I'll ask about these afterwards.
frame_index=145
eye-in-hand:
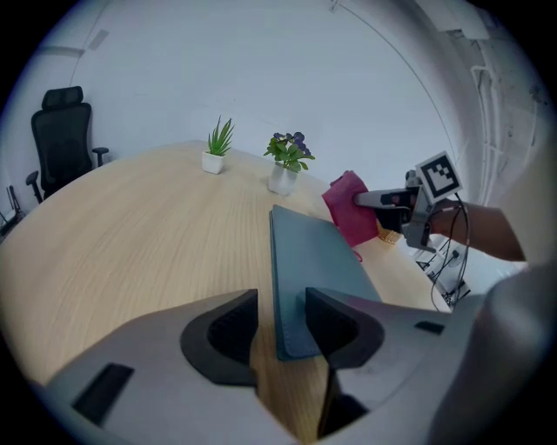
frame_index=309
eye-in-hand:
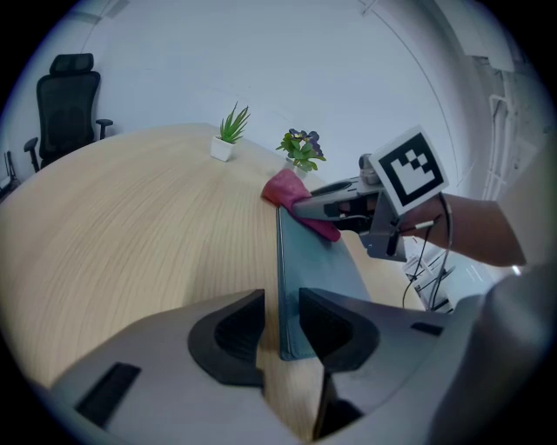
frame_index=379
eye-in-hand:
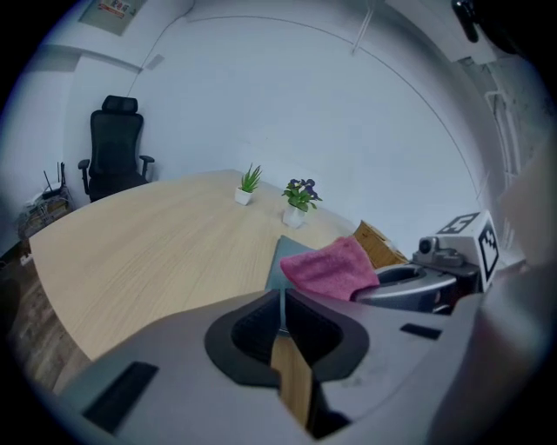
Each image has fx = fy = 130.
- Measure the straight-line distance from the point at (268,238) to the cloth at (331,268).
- 21.8cm.
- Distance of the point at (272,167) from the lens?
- 93.6cm.
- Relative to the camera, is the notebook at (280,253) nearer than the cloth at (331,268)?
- No.
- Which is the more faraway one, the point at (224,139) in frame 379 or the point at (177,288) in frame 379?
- The point at (224,139) in frame 379.
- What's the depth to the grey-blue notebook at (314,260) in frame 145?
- 16.5cm.
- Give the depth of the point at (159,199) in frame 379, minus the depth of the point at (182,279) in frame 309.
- 17.5cm.
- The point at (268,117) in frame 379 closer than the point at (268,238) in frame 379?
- No.
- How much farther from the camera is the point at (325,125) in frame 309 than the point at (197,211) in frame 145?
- 54.6cm.
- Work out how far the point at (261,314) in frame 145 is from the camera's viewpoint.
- 10.1cm.
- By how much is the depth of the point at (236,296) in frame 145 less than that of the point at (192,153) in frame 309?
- 17.0cm.
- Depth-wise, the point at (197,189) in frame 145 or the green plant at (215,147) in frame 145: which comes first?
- The point at (197,189) in frame 145.
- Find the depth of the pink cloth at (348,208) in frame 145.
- 25.6cm.
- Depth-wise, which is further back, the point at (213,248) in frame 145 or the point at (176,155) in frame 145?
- The point at (176,155) in frame 145.
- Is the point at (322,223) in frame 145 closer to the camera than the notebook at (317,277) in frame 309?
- No.
